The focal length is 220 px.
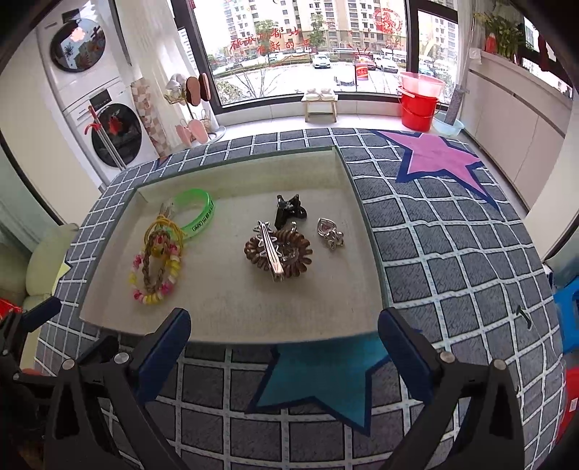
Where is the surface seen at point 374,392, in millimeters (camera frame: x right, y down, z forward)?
(64, 102, 122)

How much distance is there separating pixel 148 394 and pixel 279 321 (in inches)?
4.62

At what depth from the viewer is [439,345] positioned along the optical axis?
0.425ft

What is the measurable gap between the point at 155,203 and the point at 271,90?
1.85 metres

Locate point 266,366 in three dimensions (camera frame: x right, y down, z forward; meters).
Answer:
(-0.012, 0.088, 0.147)

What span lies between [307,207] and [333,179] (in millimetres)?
56

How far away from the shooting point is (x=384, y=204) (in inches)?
8.64

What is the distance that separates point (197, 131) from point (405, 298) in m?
1.82

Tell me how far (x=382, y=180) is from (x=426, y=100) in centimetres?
161.4

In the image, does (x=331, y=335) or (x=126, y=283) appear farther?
(x=126, y=283)

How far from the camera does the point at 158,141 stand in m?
1.53

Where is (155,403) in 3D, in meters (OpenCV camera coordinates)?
(-0.110, 0.135, 0.131)

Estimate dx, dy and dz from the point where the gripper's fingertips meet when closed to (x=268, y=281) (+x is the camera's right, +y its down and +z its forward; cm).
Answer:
(-1.4, -0.7, 5.7)

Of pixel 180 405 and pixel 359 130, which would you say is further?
pixel 359 130

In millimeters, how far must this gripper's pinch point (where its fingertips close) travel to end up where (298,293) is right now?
48

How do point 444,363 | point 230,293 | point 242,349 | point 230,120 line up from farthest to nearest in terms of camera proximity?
point 230,120 → point 230,293 → point 242,349 → point 444,363

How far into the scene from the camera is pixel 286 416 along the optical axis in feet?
0.40

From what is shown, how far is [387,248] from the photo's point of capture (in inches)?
7.45

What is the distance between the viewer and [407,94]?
1164 millimetres

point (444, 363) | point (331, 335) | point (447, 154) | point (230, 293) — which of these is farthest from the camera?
point (447, 154)

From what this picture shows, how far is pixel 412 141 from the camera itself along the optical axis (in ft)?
0.95

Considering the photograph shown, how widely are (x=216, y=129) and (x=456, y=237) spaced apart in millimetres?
2005

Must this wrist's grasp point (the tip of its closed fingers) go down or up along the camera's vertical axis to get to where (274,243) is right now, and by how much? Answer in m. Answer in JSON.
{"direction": "up", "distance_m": 0.040}

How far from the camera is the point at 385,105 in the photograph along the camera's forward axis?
57.39 inches

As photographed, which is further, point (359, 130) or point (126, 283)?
point (359, 130)

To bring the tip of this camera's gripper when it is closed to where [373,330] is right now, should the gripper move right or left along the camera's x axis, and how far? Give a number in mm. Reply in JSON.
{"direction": "right", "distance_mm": 52}

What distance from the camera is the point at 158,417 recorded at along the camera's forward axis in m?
0.12
